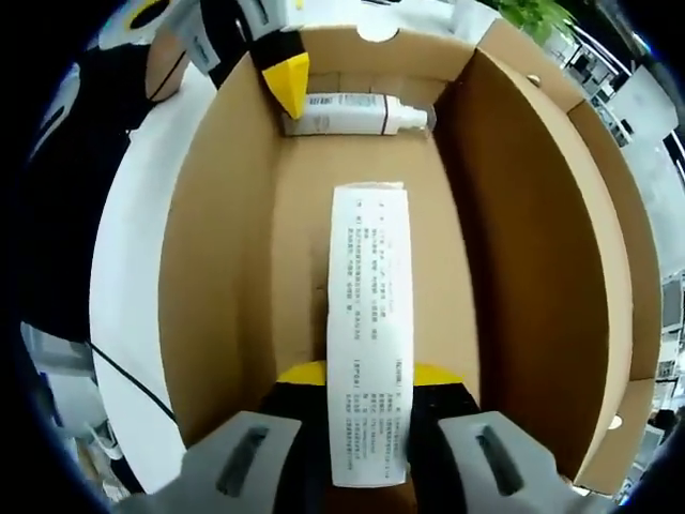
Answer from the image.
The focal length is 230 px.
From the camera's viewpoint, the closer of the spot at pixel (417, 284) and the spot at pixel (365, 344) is the spot at pixel (365, 344).
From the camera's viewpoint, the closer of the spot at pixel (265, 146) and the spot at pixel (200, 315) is the spot at pixel (200, 315).
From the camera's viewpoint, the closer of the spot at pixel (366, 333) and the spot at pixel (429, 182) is the spot at pixel (366, 333).
